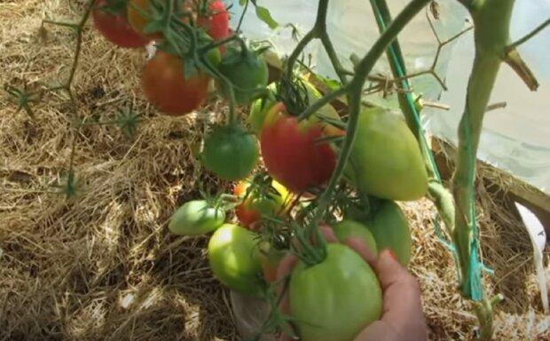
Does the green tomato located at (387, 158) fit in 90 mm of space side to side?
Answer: Yes.
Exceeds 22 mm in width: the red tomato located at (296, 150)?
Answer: Yes.
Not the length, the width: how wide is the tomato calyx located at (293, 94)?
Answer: 29 mm.
